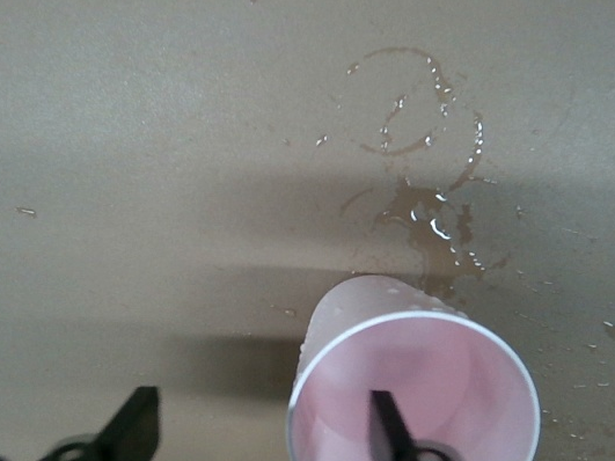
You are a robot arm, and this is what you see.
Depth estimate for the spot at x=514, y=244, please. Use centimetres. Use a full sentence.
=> From where the picture was taken, the spot at x=514, y=244 is about 21.1 centimetres away.
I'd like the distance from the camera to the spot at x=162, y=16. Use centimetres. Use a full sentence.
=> The spot at x=162, y=16 is at a depth of 19.1 centimetres.
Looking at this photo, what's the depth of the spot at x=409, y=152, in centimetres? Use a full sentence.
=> Measured from the camera, the spot at x=409, y=152 is 20.3 centimetres away.
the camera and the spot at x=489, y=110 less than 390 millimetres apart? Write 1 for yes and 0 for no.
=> 1
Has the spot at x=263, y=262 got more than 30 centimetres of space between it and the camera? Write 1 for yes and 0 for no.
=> 0
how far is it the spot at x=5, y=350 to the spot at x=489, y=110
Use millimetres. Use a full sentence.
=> The distance of the spot at x=5, y=350 from the spot at x=489, y=110 is about 254 millimetres.
